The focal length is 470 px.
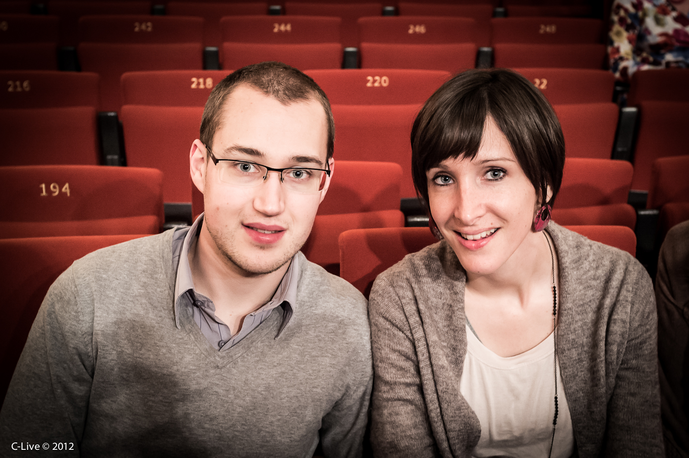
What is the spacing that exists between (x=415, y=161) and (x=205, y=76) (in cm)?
75

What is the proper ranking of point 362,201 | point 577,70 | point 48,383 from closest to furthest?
point 48,383 → point 362,201 → point 577,70

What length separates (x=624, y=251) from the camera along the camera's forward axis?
1.70 ft

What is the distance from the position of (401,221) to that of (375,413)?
11.7 inches

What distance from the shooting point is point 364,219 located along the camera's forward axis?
69cm

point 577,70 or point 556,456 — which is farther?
point 577,70

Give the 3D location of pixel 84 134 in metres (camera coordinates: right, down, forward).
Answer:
(-0.48, -0.17, 0.87)

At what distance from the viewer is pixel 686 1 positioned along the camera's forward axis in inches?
51.0

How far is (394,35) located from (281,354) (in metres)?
1.19

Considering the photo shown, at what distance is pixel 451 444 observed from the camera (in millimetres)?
473

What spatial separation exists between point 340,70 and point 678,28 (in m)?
0.96

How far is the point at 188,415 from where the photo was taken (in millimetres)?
449

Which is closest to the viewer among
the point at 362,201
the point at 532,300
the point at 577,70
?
the point at 532,300

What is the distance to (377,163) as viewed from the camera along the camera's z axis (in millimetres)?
707

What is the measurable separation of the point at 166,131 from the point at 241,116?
47cm

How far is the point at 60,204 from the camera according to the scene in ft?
2.15

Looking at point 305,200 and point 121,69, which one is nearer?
point 305,200

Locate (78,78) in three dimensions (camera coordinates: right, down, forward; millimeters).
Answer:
(-592, -335, 1050)

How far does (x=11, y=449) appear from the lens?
0.43 meters

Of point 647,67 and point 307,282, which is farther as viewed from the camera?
point 647,67

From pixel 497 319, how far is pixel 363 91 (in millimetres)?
689

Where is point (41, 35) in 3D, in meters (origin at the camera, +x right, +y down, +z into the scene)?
(-0.89, -0.57, 1.38)

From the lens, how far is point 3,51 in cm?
122
